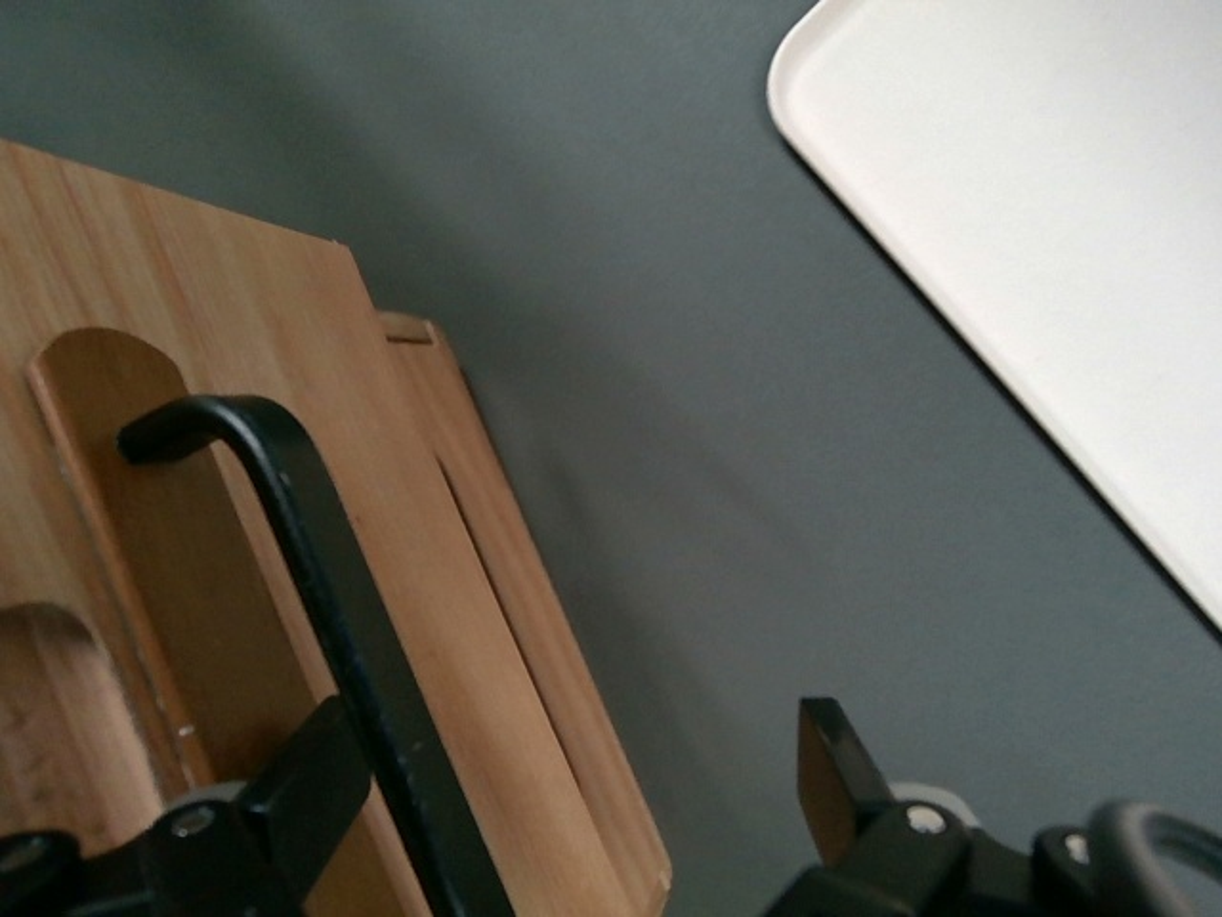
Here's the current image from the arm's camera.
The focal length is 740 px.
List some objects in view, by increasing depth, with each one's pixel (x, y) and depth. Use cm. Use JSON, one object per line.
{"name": "wooden box", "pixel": [157, 644], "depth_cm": 13.1}
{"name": "white tray", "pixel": [1049, 172], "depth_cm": 31.9}

